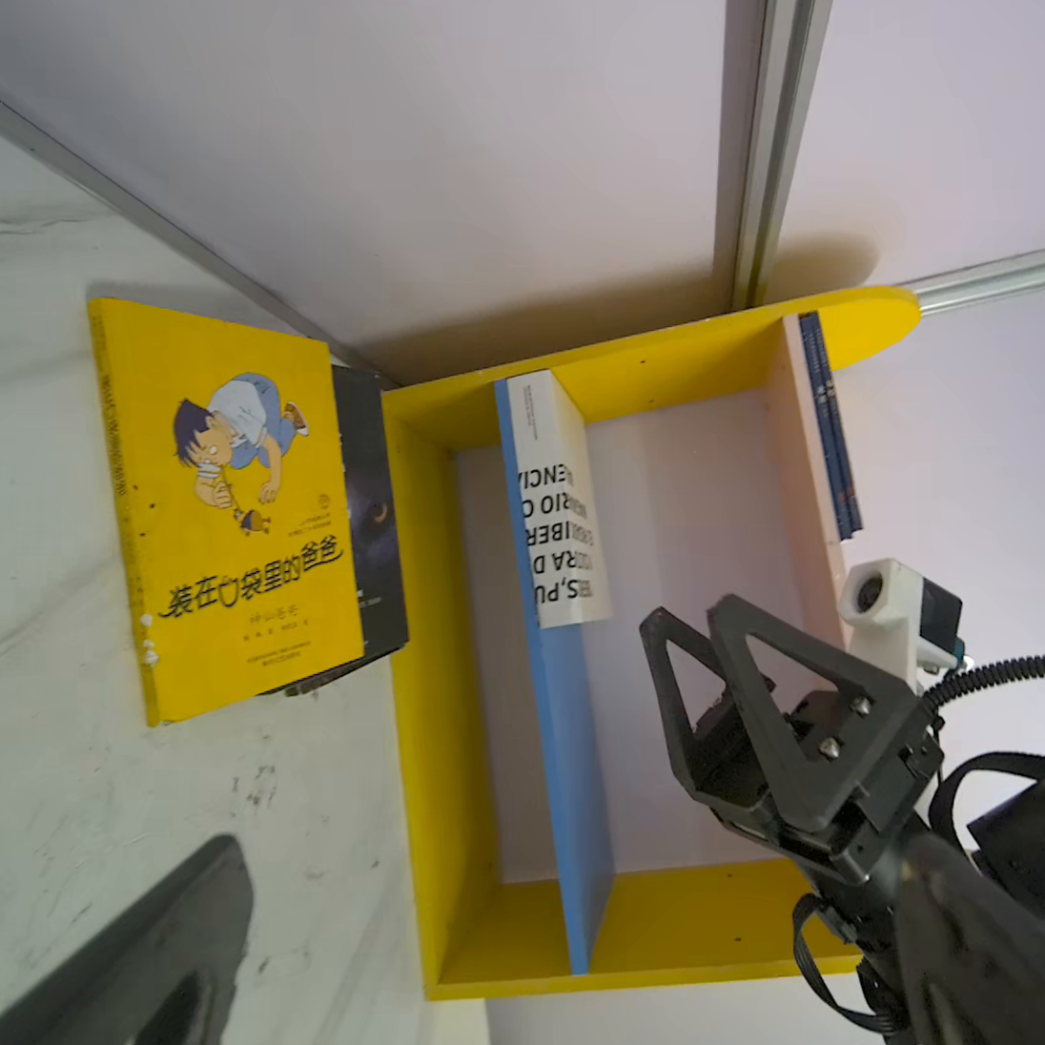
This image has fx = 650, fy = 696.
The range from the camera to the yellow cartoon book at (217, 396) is 15 inches.
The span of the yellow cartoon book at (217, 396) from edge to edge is 6 inches.
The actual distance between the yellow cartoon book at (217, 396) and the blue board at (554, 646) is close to 14 inches.
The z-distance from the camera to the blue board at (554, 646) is 25 inches.
